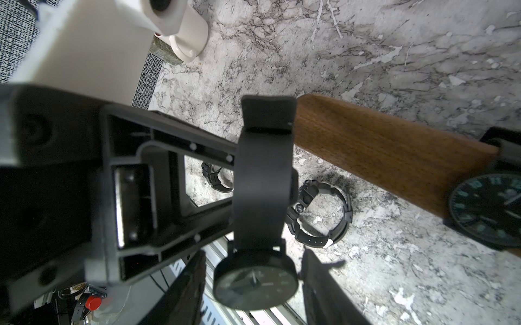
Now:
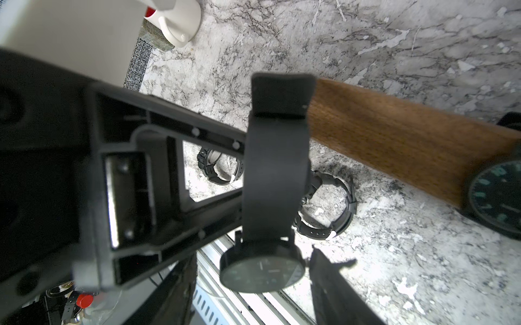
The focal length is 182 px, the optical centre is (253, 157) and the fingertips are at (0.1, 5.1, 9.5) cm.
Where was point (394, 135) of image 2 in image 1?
[381, 148]
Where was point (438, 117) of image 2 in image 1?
[420, 132]
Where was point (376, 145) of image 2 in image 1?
[365, 157]
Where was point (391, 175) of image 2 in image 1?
[379, 186]
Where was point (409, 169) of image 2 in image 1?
[395, 181]
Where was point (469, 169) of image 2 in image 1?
[450, 181]
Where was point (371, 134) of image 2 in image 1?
[360, 147]
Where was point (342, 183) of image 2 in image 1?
[338, 192]
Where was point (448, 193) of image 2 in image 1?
[432, 204]
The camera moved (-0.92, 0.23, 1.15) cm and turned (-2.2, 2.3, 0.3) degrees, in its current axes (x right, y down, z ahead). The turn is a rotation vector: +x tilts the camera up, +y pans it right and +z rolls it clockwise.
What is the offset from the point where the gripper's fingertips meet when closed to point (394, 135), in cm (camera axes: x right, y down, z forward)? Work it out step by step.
In image 1: (381, 148)
Lens distortion: small
Corrected for the turn = (381, 148) rotated by (2.2, -2.3, -0.3) degrees = (371, 141)
Disparity in x = 371 − 394 = -23 px
Pixels from centre = 371 − 253 = 118 px
Depth = (focal length × move right − pixels from centre × move ahead) / disparity = (182 × (-0.92) − 118 × 1.15) / (-23) = (-167.44 − 135.7) / (-23) = -303.14 / (-23) = 13.2 cm
Right of the camera = (x − centre x) × depth / focal length = (394 − 253) × 13.2 / 182 = 10.2 cm
Down from the camera = (y − centre y) × depth / focal length = (135 − 157) × 13.2 / 182 = -1.6 cm
Offset = (right, down, depth) − fingertips = (10.2, -1.6, 13.2) − (0.1, 5.1, 9.5) = (10.1, -6.7, 3.7) cm
Is that point where the fingertips would close? no
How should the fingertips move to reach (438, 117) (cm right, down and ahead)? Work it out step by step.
In image 1: (420, 132)
Lens distortion: small
Corrected for the turn = (420, 132) rotated by (2.2, -2.3, -0.3) degrees = (408, 125)
Disparity in x = 408 − 438 = -30 px
Pixels from centre = 408 − 253 = 155 px
Depth = (focal length × move right − pixels from centre × move ahead) / disparity = (182 × (-0.92) − 155 × 1.15) / (-30) = (-167.44 − 178.25) / (-30) = -345.69 / (-30) = 11.5 cm
Right of the camera = (x − centre x) × depth / focal length = (438 − 253) × 11.5 / 182 = 11.7 cm
Down from the camera = (y − centre y) × depth / focal length = (117 − 157) × 11.5 / 182 = -2.5 cm
Offset = (right, down, depth) − fingertips = (11.7, -2.5, 11.5) − (0.1, 5.1, 9.5) = (11.6, -7.6, 2.0) cm
Is that point where the fingertips would close? no
